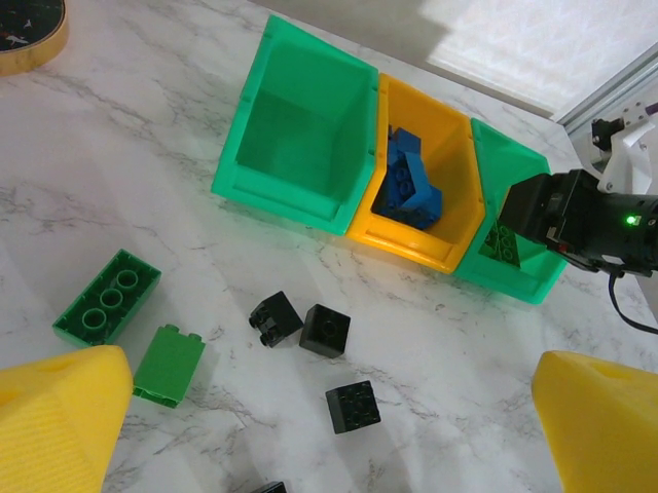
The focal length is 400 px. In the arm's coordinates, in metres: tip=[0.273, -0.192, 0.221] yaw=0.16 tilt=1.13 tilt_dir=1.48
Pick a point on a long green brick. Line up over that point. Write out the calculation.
Long green brick: at (106, 297)
Spot straight below the gripper: (180, 441)
Error right in the picture ≈ -0.065 m
Error up in the picture ≈ 0.079 m
Picture right, in the arm's axes = (cos(yaw), sin(yaw)) = (cos(0.16), sin(0.16)) = (0.987, 0.159)
Picture up, in the arm's axes = (-sin(yaw), cos(yaw)) = (-0.159, 0.987)
Move = error right × picture right + error up × picture up = -0.065 × (0.987, 0.159) + 0.079 × (-0.159, 0.987) = (-0.077, 0.068) m
Goal = tip + move = (0.273, -0.192) + (-0.077, 0.068) = (0.196, -0.124) m
Distance to move = √((-0.077)² + 0.068²) = 0.103 m
Lined up before the move (within 0.02 m)? 0.103 ≥ 0.02, so no
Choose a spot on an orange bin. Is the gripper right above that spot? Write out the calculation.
Orange bin: at (452, 211)
Spot straight below the gripper: (180, 441)
Error right in the picture ≈ 0.220 m
Error up in the picture ≈ 0.222 m
Picture right, in the arm's axes = (cos(yaw), sin(yaw)) = (cos(0.16), sin(0.16)) = (0.987, 0.159)
Picture up, in the arm's axes = (-sin(yaw), cos(yaw)) = (-0.159, 0.987)
Move = error right × picture right + error up × picture up = 0.220 × (0.987, 0.159) + 0.222 × (-0.159, 0.987) = (0.182, 0.254) m
Goal = tip + move = (0.273, -0.192) + (0.182, 0.254) = (0.455, 0.062) m
Distance to move = √(0.182² + 0.254²) = 0.312 m
Lined up (within 0.02 m)? 0.312 ≥ 0.02, so no
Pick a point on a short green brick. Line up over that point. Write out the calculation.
Short green brick: at (169, 362)
Spot straight below the gripper: (180, 441)
Error right in the picture ≈ -0.020 m
Error up in the picture ≈ 0.041 m
Picture right, in the arm's axes = (cos(yaw), sin(yaw)) = (cos(0.16), sin(0.16)) = (0.987, 0.159)
Picture up, in the arm's axes = (-sin(yaw), cos(yaw)) = (-0.159, 0.987)
Move = error right × picture right + error up × picture up = -0.020 × (0.987, 0.159) + 0.041 × (-0.159, 0.987) = (-0.026, 0.037) m
Goal = tip + move = (0.273, -0.192) + (-0.026, 0.037) = (0.247, -0.155) m
Distance to move = √((-0.026)² + 0.037²) = 0.045 m
Lined up before the move (within 0.02 m)? 0.045 ≥ 0.02, so no
